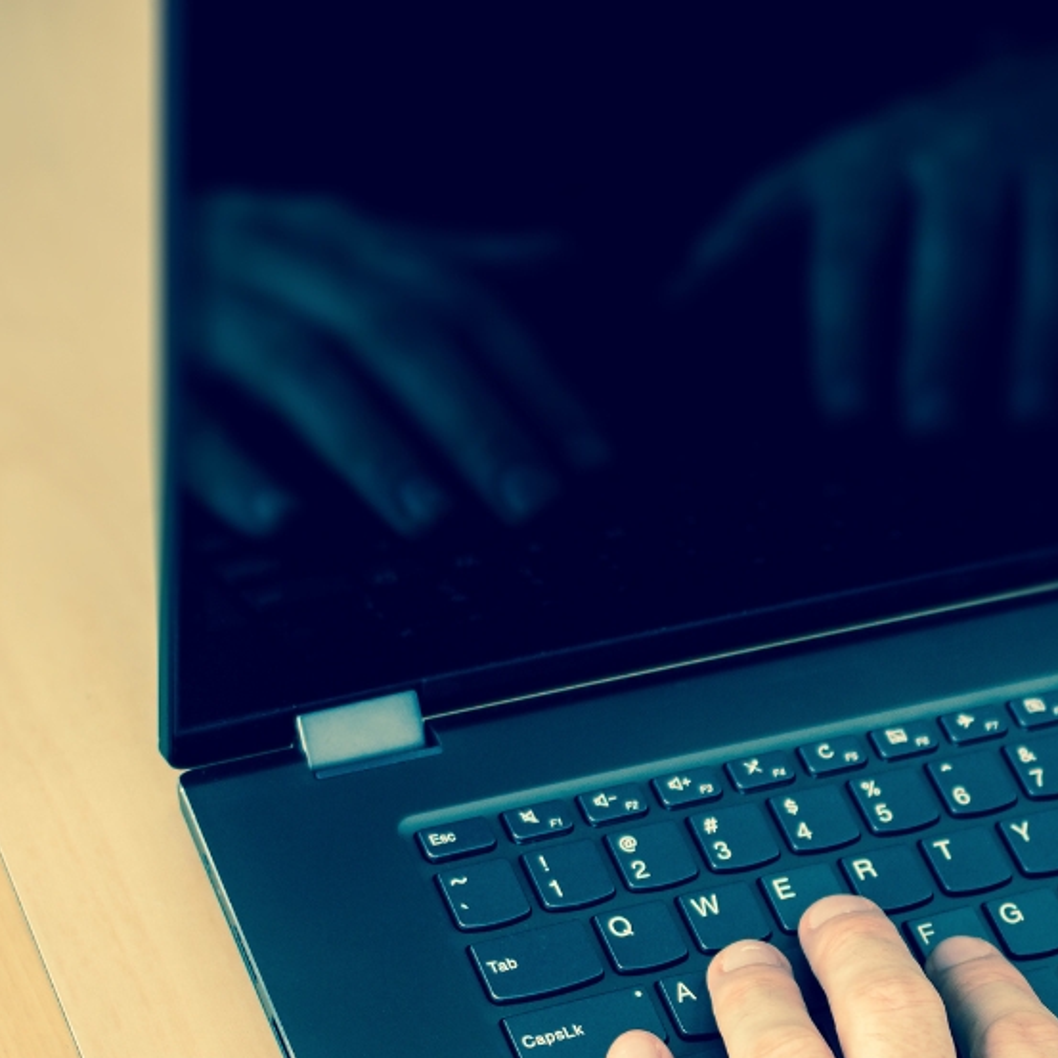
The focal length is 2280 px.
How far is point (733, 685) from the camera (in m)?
0.548
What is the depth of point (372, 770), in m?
0.516
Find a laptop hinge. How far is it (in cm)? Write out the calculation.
Position in the image: (362, 735)
Opposite edges: (299, 747), (421, 724)
Span in the image = √((421 − 299)² + (747 − 724)²) = 124 px
Real span ≈ 2.9 cm
Distance from the camera = focal length × real span / span in the image = 2280 × 2.9 / 124 = 53.3 cm
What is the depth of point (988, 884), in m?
0.522
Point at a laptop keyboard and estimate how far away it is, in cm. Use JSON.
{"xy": [995, 861], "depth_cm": 52.6}
